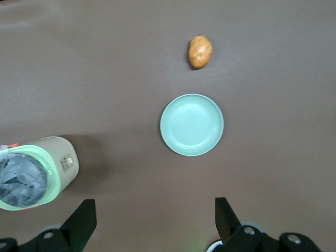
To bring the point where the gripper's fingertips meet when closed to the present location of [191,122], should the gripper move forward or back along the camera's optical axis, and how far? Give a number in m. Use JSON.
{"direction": "forward", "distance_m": 0.495}

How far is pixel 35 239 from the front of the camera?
0.304ft

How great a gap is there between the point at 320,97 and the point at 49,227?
102.0 cm

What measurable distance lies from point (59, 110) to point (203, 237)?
663 millimetres

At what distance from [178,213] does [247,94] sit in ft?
1.528

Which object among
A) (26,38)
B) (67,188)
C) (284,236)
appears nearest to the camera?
(284,236)

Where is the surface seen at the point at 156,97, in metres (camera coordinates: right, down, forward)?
(-0.043, -0.090, 0.643)

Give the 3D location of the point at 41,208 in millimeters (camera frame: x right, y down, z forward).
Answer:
(-445, 283, 692)

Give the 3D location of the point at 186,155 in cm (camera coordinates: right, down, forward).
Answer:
(5.2, 9.3, 65.3)

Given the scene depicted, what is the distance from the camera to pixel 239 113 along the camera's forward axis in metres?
0.657

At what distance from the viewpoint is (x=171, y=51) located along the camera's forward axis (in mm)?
621

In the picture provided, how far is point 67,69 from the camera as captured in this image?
623 millimetres

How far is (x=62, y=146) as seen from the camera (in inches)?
23.16

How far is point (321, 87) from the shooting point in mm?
649

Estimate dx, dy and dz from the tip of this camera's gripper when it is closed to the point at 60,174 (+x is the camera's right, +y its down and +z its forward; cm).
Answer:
(-28.1, 7.3, 37.5)

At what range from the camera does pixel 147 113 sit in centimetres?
65.0

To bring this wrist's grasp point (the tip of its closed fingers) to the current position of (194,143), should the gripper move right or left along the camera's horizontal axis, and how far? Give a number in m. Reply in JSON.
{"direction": "right", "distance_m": 0.090}

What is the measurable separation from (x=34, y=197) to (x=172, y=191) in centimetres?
40.2

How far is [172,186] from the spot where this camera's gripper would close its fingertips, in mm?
558

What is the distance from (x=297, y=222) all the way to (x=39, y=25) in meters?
1.079

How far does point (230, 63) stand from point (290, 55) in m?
0.190

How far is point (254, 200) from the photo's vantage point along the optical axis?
2.315 ft

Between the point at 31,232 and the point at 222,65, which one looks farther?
the point at 31,232

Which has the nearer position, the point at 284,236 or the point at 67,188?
the point at 284,236

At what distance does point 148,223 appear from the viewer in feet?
2.333

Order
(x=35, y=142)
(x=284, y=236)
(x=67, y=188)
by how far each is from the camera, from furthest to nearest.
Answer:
1. (x=67, y=188)
2. (x=35, y=142)
3. (x=284, y=236)

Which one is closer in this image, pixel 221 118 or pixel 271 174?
pixel 221 118
